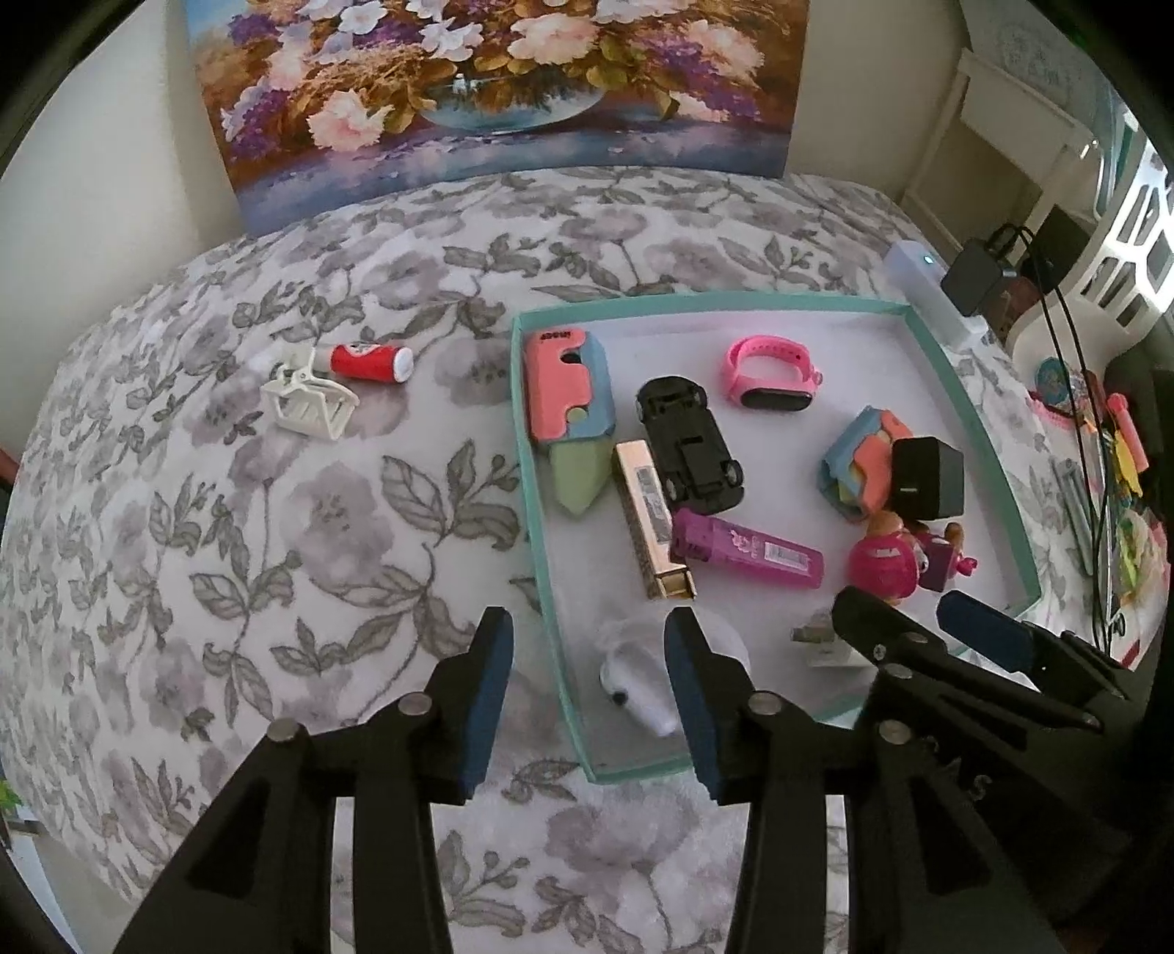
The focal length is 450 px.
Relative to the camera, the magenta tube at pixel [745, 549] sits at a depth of 187 millimetres.
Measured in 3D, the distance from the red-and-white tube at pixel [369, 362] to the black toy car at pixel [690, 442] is 188 millimetres.
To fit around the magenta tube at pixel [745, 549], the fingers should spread 21 millimetres.
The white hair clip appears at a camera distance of 213 millimetres.
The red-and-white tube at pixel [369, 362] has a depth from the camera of 236 millimetres.
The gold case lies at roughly 193 millimetres from the camera.
